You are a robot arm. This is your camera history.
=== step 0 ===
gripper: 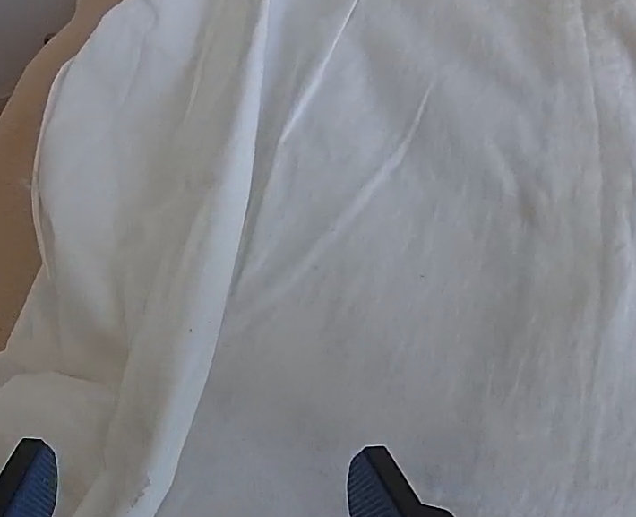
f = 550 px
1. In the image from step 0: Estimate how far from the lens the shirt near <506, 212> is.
6 inches
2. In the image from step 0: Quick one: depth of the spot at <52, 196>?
8 inches
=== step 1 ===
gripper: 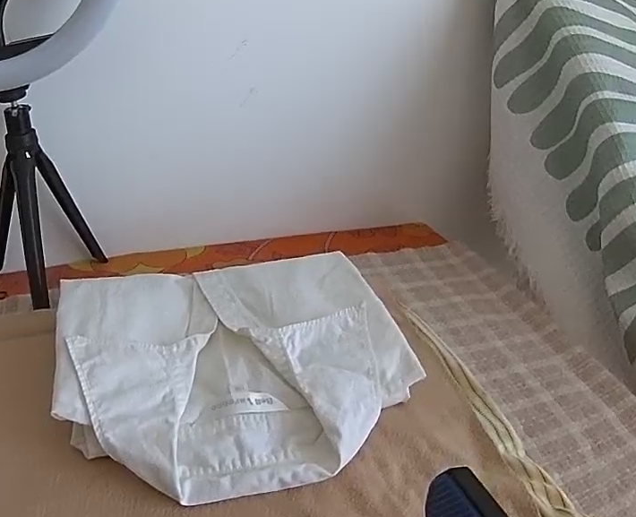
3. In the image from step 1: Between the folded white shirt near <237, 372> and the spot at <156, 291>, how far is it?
5 inches
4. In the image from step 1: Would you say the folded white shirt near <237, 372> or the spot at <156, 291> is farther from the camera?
the spot at <156, 291>
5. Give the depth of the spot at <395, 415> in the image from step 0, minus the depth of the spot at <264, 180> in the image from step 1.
-20 inches
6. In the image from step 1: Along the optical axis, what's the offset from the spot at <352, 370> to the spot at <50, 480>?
-3 inches
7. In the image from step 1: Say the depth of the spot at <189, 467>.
12 inches
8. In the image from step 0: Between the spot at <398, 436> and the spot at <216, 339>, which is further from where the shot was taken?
the spot at <216, 339>
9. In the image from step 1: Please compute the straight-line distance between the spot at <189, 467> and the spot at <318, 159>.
17 inches
